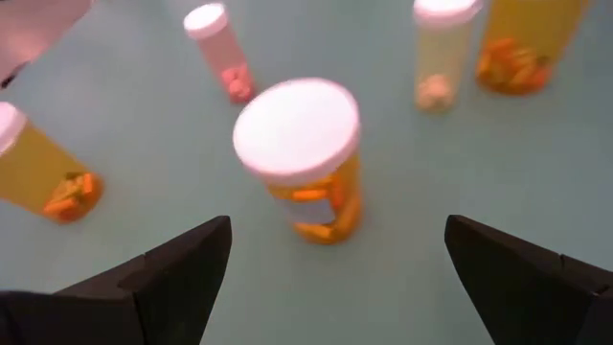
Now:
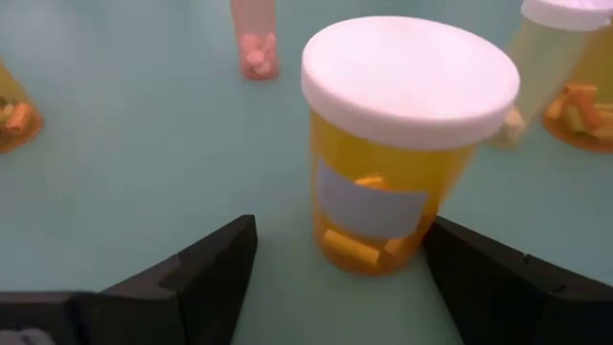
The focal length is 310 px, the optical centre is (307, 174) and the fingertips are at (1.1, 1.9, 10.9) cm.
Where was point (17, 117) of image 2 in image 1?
[87, 184]
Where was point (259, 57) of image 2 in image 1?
[238, 84]
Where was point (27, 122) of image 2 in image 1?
[94, 185]
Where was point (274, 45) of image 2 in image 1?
[247, 71]
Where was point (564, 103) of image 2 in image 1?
[489, 58]
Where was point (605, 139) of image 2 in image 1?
[520, 85]
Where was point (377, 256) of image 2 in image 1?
[328, 232]
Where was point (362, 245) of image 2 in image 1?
[318, 227]
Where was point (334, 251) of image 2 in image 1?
[303, 232]
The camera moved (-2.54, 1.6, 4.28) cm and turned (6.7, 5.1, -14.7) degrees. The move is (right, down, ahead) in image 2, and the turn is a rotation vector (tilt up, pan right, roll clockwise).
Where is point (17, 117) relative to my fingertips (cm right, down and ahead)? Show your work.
Match in image 1: (87, 184)
Lens distortion: small
With the camera's turn undone = (87, 184) rotated by (-6.7, -5.1, 14.7) degrees = (43, 158)
Disparity in y = 158 - 117 = 41 px
Pixels from centre = 158 - 174 = -16 px
Depth = (focal length · move down - pixels from centre · move ahead) / disparity = (310 · 1.6 - (-16) · 4.28) / 41 = (496 - (-68.48)) / 41 = 564.48 / 41 = 13.8 cm
Right of the camera ≈ -13.1 cm
Down from the camera ≈ -2.6 cm
Offset = (right, down, depth) - fingertips = (-13.1, -2.6, 13.8) - (1.1, 1.9, 10.9) = (-14.2, -4.5, 2.9) cm
Between the fingers? no
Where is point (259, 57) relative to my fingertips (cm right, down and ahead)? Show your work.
Match in image 1: (238, 84)
Lens distortion: small
With the camera's turn undone = (238, 84) rotated by (-6.7, -5.1, 14.7) degrees = (232, 103)
Disparity in y = 103 - 57 = 46 px
Pixels from centre = 103 - 174 = -71 px
Depth = (focal length · move down - pixels from centre · move ahead) / disparity = (310 · 1.6 - (-71) · 4.28) / 46 = (496 - (-303.88)) / 46 = 799.88 / 46 = 17.4 cm
Right of the camera = (x - centre x) · depth / focal length = (259 - 307) · 17.4 / 310 = -2.7 cm
Down from the camera = (y - centre y) · depth / focal length = (57 - 174) · 17.4 / 310 = -6.6 cm
Offset = (right, down, depth) - fingertips = (-2.7, -6.6, 17.4) - (1.1, 1.9, 10.9) = (-3.8, -8.5, 6.5) cm
Between the fingers? no
